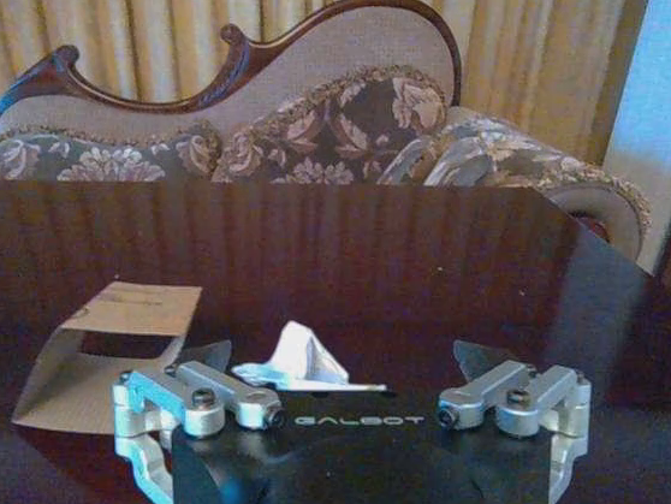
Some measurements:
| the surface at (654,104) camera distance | 172.1 centimetres |
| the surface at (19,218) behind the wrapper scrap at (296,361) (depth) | 18.9 centimetres |
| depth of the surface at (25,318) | 31.3 centimetres |
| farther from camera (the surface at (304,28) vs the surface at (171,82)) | the surface at (171,82) |
